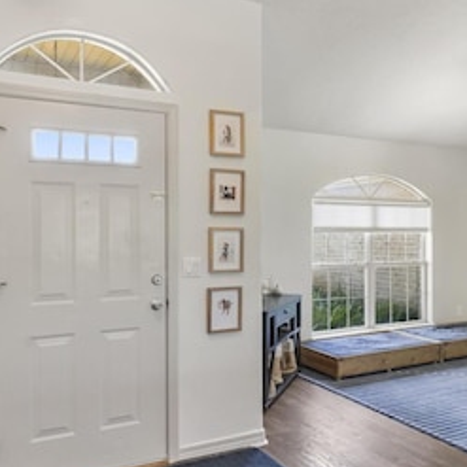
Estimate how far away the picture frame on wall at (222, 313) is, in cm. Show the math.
Opposite edges: (224, 287), (224, 333)
Actual span ≈ 28.2 cm
Span in the image = 333 - 287 = 46 px
Focal length ≈ 520 px
Depth = focal length × actual span / span in the image = 520 × 28.2 / 46 = 318.8 cm
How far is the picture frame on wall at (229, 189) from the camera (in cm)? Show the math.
Opposite edges: (227, 169), (227, 214)
Actual span ≈ 27.8 cm
Span in the image = 214 - 169 = 45 px
Depth = focal length × actual span / span in the image = 520 × 27.8 / 45 = 321.2 cm
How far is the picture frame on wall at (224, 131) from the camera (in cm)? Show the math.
Opposite edges: (226, 110), (227, 157)
Actual span ≈ 28.2 cm
Span in the image = √((227 - 226)² + (157 - 110)²) = 47 px
Depth = focal length × actual span / span in the image = 520 × 28.2 / 47 = 312.0 cm
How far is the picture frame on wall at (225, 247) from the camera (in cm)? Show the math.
Opposite edges: (225, 226), (225, 273)
Actual span ≈ 28.3 cm
Span in the image = 273 - 226 = 47 px
Depth = focal length × actual span / span in the image = 520 × 28.3 / 47 = 313.1 cm
